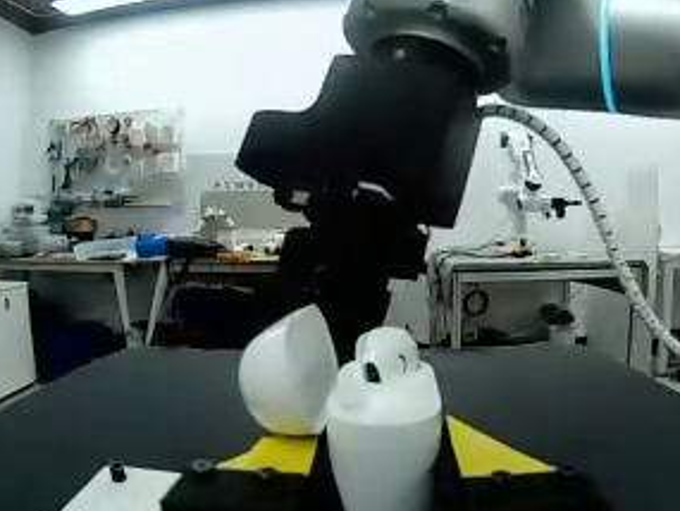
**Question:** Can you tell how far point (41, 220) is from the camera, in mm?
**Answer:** Depth: 3081 millimeters.

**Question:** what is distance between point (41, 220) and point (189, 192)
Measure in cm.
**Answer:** Just about 113.3 centimeters.

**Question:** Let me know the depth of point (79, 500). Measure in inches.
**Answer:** It's about 10.4 inches away.

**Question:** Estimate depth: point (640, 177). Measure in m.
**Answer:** Maybe 2.577 meters.

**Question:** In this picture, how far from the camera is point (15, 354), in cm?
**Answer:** It's 236.9 centimeters away.

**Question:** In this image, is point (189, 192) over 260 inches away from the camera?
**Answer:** No.

